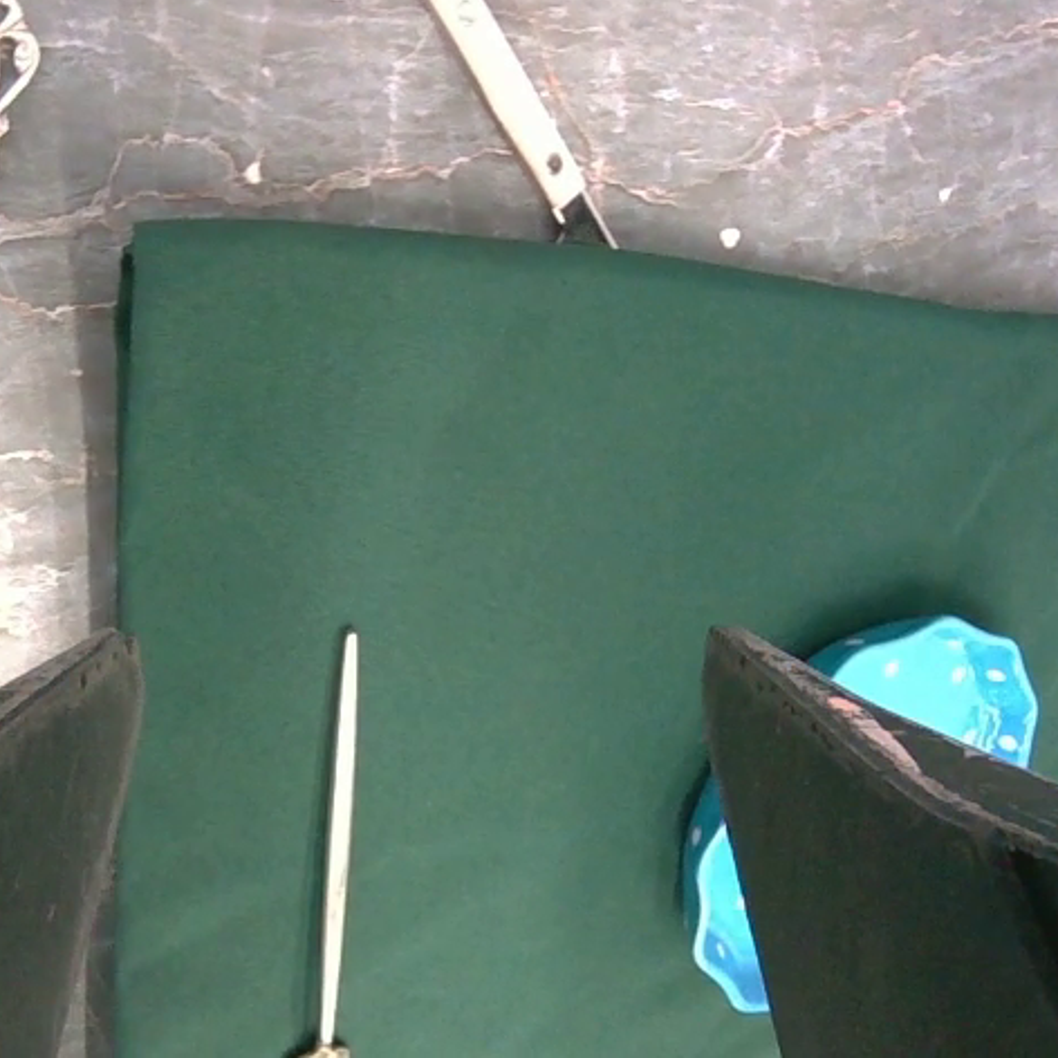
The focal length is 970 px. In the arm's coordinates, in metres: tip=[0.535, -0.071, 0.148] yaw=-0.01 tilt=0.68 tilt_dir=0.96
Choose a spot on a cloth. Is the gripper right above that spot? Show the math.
Cloth: pixel (523, 453)
Spot straight below the gripper: (231, 458)
Error right in the image ≈ 0.091 m
Error up in the image ≈ -0.012 m
Image right, in the arm's axes = (cos(yaw), sin(yaw)) = (cos(-0.01), sin(-0.01)) = (1.000, -0.010)
Image up, in the arm's axes = (-sin(yaw), cos(yaw)) = (0.010, 1.000)
Move = error right * image right + error up * image up = 0.091 * (1.000, -0.010) + (-0.012) * (0.010, 1.000) = (0.091, -0.013) m
Goal = tip + move = (0.535, -0.071) + (0.091, -0.013) = (0.626, -0.084) m
Length of the move = sqrt(0.091^2 + (-0.013)^2) = 0.092 m
Lined up (within 0.02 m)? 0.092 >= 0.02, so no
